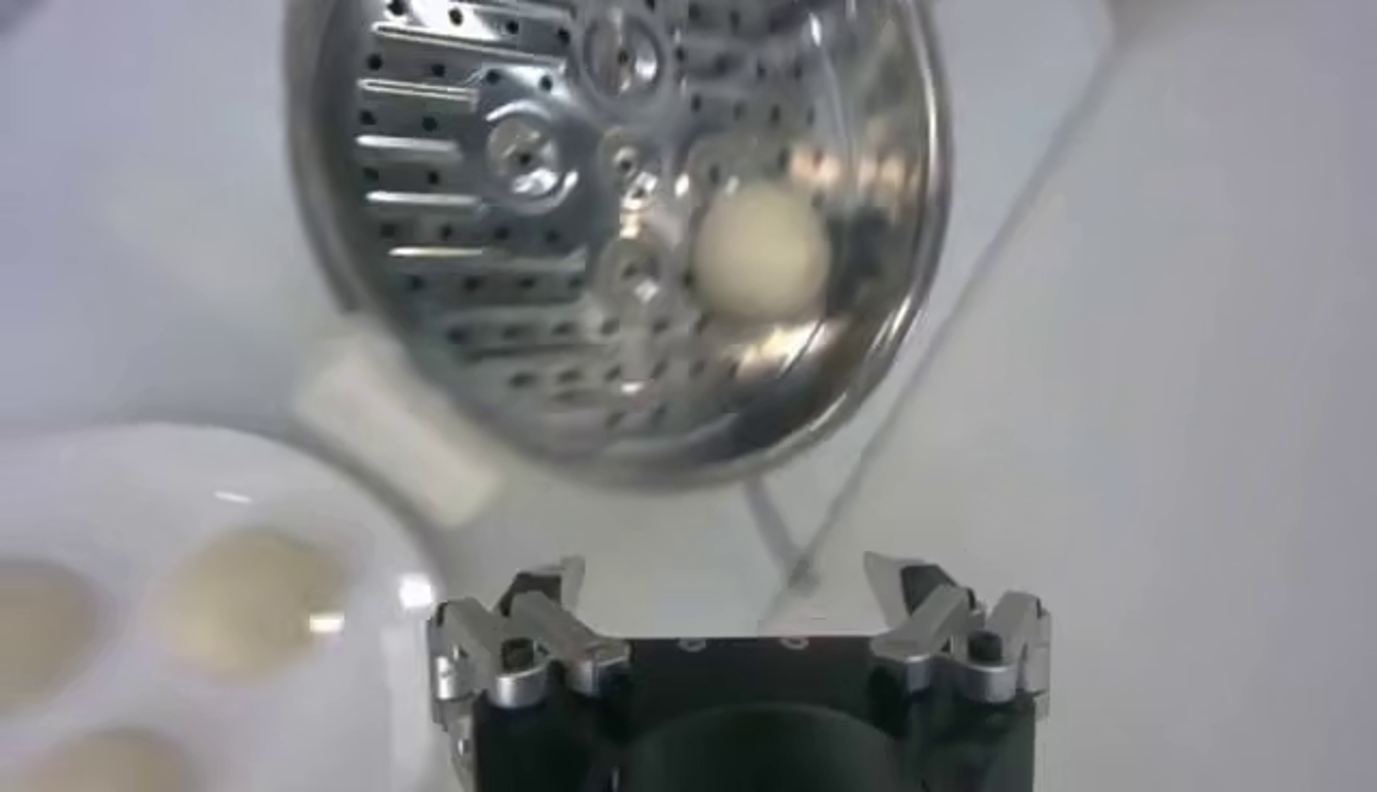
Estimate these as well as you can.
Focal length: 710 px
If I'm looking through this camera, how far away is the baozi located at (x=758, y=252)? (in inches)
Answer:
14.0 in
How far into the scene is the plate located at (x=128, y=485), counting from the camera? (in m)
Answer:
0.379 m
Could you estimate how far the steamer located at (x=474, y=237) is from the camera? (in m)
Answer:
0.322 m
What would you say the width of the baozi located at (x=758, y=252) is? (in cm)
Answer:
7.0 cm
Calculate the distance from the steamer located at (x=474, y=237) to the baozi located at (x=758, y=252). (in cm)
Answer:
13.6 cm
